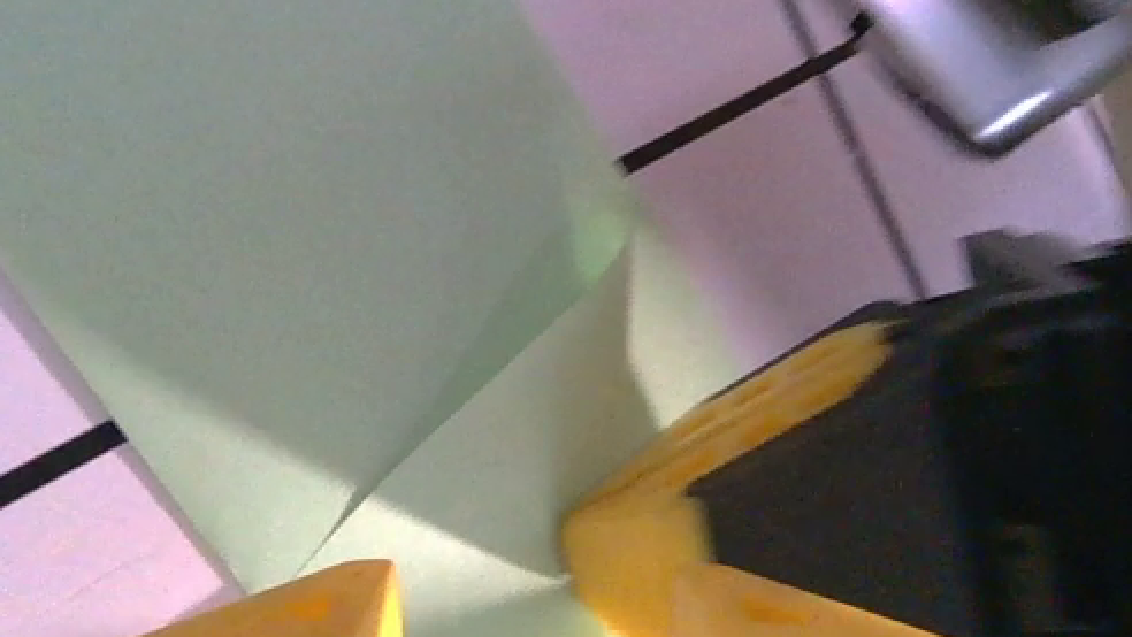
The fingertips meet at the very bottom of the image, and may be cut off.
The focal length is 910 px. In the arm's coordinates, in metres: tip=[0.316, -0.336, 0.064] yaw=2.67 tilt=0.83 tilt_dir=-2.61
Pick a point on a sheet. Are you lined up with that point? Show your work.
Sheet: at (228, 134)
Spot straight below the gripper: (351, 563)
Error right in the image ~ -0.022 m
Error up in the image ~ 0.066 m
Image right, in the arm's axes = (cos(yaw), sin(yaw)) = (cos(2.67), sin(2.67)) = (-0.891, 0.454)
Image up, in the arm's axes = (-sin(yaw), cos(yaw)) = (-0.454, -0.891)
Move = error right * image right + error up * image up = -0.022 * (-0.891, 0.454) + 0.066 * (-0.454, -0.891) = (-0.010, -0.069) m
Goal = tip + move = (0.316, -0.336) + (-0.010, -0.069) = (0.306, -0.405) m
Length of the move = sqrt((-0.010)**2 + (-0.069)**2) = 0.070 m
Lined up (within 0.02 m)? 0.070 >= 0.02, so no
